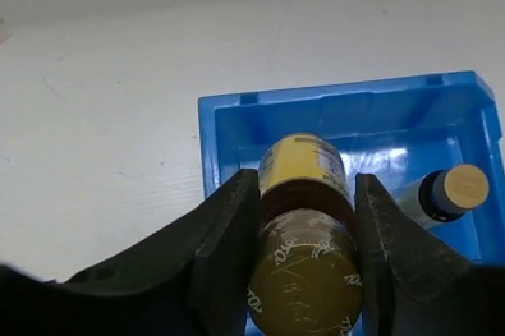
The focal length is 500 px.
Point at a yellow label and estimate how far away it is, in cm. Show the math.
Location: (303, 160)
Edges: (261, 162), (344, 167)
Size in pixels = √((344 − 261)² + (167 − 162)²) = 83 px
Real size ≈ 2.7 cm
Distance = focal length × real size / size in pixels = 500 × 2.7 / 83 = 16.3 cm
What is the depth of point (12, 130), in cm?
45.6
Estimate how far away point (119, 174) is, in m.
0.449
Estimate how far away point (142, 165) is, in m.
0.452
